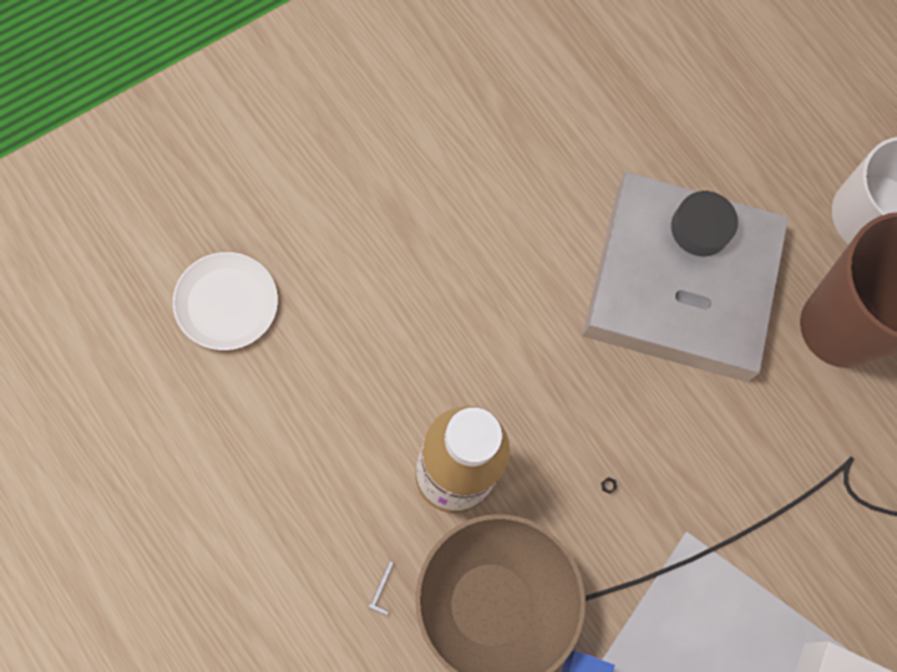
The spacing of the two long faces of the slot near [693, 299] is 0.9 cm.
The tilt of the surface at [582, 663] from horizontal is 0°.
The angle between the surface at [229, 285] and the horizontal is 0°.
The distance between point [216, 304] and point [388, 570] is 21.3 cm.
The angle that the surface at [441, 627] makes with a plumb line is 34°.
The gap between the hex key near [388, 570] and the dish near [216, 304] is 17.0 cm.
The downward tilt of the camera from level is 72°.
